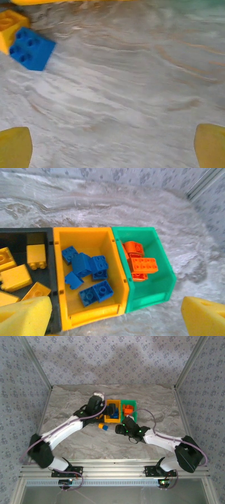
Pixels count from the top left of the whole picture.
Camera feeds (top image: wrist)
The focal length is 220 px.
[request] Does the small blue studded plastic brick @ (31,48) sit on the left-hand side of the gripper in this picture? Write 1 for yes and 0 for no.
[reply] 1
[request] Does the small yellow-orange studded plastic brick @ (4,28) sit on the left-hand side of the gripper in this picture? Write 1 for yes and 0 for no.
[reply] 1
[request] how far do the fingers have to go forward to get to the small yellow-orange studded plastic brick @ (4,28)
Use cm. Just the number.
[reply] 13.5
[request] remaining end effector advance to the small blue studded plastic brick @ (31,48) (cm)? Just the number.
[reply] 11.0
